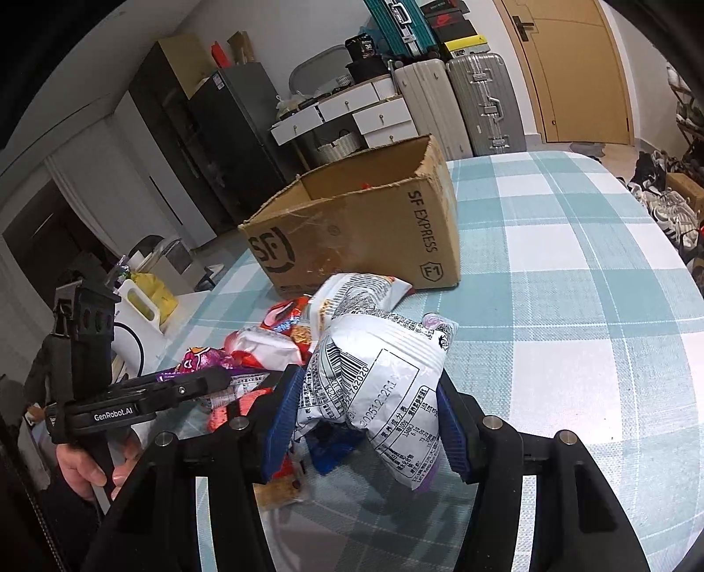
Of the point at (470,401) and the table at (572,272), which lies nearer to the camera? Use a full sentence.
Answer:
Of the point at (470,401) and the table at (572,272), the lower depth value goes to the point at (470,401).
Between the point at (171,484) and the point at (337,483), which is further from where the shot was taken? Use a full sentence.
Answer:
In this photo, of the point at (337,483) and the point at (171,484), the more distant one is the point at (337,483).
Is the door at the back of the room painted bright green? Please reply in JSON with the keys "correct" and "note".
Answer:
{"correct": false, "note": "The door is a light brown wood colour, not bright green."}
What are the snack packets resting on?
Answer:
They are on a table covered with a checked cloth.
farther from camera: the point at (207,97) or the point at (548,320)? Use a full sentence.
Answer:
Out of the point at (207,97) and the point at (548,320), the one further from the camera is the point at (207,97).
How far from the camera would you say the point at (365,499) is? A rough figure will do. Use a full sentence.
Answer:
The point at (365,499) has a depth from the camera of 5 inches.
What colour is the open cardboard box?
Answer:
The open cardboard box is brown.
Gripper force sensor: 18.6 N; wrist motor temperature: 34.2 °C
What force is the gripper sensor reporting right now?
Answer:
The gripper force sensor is reporting 18.6 N.
